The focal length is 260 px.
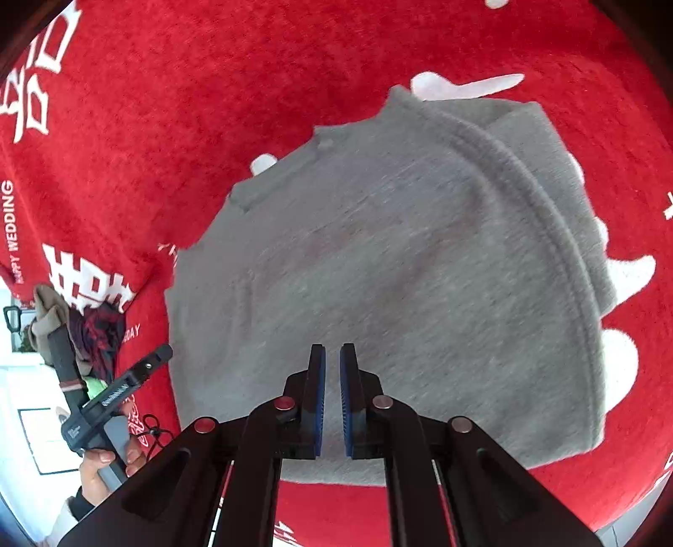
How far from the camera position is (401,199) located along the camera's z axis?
16.3 centimetres

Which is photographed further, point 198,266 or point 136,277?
point 136,277

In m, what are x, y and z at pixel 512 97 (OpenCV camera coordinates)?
(0.156, -0.161, 0.140)

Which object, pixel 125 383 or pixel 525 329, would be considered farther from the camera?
pixel 125 383

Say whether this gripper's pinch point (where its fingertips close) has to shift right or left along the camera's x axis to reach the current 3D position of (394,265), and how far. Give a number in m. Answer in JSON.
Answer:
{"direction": "right", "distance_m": 0.037}

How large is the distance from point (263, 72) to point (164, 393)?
0.55 m

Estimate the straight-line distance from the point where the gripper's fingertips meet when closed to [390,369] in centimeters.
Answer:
3.9

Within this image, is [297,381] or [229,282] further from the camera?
[229,282]

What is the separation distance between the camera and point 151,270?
1.395 ft

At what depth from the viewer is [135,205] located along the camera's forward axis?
268mm

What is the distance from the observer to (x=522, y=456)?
92 mm

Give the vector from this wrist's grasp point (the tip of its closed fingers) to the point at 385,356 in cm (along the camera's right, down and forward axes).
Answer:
(3.0, 0.8, 1.9)

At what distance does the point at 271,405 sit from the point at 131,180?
0.32 m

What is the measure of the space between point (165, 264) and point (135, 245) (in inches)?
3.08

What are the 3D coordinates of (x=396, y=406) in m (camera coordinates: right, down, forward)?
(0.021, 0.040, 0.076)

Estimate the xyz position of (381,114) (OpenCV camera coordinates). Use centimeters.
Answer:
(4.2, -14.4, 18.7)

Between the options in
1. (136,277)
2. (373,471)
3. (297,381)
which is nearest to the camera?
(297,381)

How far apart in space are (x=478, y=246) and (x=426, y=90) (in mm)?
173

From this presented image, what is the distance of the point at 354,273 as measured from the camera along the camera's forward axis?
0.562ft

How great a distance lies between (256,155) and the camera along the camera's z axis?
10.05 inches

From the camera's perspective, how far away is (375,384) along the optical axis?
0.306 feet

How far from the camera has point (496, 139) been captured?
4.77 inches

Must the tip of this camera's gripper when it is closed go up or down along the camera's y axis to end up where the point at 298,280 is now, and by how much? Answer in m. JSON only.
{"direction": "up", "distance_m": 0.038}

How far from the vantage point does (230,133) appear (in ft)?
0.71

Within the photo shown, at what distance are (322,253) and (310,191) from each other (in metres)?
0.07

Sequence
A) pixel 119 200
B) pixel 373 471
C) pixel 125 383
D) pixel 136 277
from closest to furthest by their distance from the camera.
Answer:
1. pixel 373 471
2. pixel 125 383
3. pixel 119 200
4. pixel 136 277

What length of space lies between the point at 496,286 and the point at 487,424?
0.08 m
